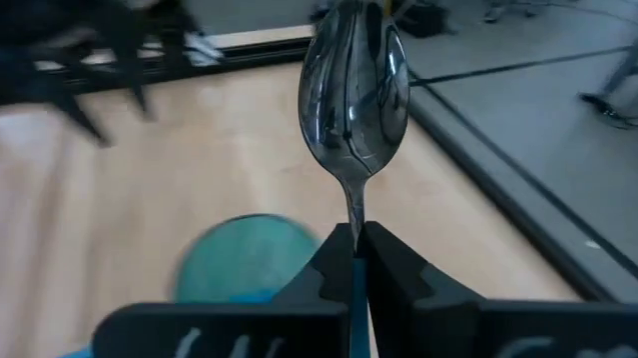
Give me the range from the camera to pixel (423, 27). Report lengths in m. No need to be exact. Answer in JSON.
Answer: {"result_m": 2.77}
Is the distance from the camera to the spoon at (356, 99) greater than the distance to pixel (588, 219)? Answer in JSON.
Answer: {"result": false}
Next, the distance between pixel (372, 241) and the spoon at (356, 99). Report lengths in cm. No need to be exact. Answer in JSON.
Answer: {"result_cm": 4}
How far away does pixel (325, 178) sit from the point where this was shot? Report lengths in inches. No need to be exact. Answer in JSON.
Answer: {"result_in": 18}
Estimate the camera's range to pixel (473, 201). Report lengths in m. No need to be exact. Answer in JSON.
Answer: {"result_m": 0.43}
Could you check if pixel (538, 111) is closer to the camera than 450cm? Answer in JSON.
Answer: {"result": true}
